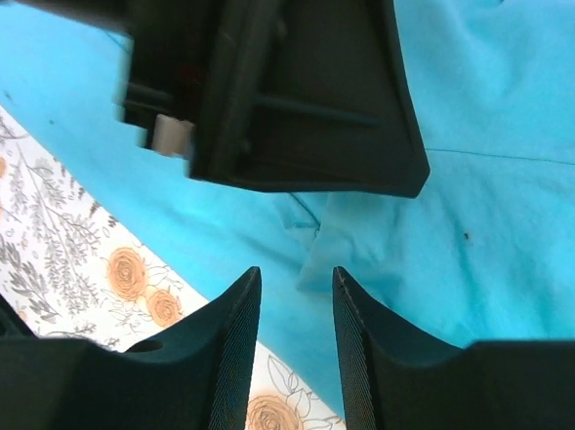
fingertip-to-teal fabric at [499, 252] distance	4 inches
